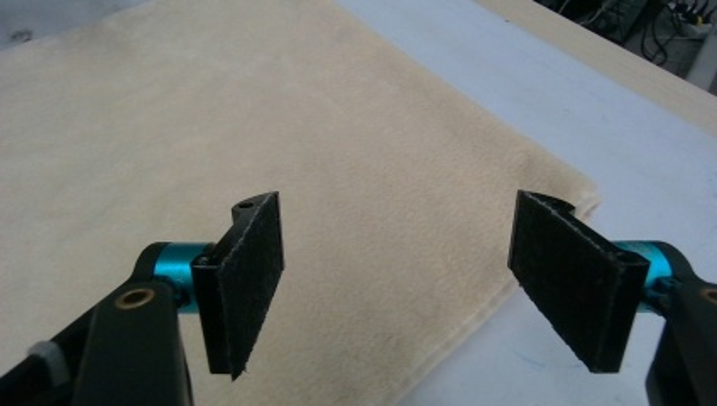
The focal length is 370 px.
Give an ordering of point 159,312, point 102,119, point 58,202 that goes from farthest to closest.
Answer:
point 102,119 → point 58,202 → point 159,312

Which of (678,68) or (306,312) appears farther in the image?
(678,68)

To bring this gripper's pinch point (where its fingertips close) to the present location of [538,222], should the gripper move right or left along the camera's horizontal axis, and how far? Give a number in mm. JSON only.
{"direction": "right", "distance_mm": 36}

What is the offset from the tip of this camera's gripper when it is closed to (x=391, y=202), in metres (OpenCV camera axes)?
(0.010, -0.009, 0.092)

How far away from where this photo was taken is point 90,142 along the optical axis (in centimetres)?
22.6

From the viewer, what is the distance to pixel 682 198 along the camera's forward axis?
0.207 metres

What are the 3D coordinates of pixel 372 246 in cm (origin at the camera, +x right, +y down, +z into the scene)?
(0.8, 2.2, 18.9)

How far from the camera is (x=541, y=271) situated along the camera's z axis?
89mm

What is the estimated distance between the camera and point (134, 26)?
302 mm

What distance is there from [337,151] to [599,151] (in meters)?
0.163

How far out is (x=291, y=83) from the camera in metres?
0.253

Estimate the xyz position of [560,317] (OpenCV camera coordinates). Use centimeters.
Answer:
(4.6, 2.6, 8.2)

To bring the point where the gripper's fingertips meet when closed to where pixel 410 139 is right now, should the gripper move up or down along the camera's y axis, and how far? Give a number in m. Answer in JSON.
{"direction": "up", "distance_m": 0.048}

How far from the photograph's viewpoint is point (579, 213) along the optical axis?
0.661 ft

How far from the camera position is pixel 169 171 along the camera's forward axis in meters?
0.214

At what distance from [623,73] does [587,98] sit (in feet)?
0.173

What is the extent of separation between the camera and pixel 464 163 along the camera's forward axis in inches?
8.67

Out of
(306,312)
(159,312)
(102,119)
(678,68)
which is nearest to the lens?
(159,312)

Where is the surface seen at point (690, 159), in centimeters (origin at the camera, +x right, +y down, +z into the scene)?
(20.5, -2.7, 22.3)

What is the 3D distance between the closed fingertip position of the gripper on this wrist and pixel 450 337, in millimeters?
81

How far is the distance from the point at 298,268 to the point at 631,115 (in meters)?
0.240

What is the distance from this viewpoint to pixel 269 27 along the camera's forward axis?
0.294m

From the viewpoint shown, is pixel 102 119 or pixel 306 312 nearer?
pixel 306 312

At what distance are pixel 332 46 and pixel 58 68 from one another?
0.205 m

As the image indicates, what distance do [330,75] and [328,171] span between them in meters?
0.083

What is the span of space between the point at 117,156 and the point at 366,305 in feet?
0.569

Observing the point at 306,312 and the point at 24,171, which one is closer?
the point at 306,312
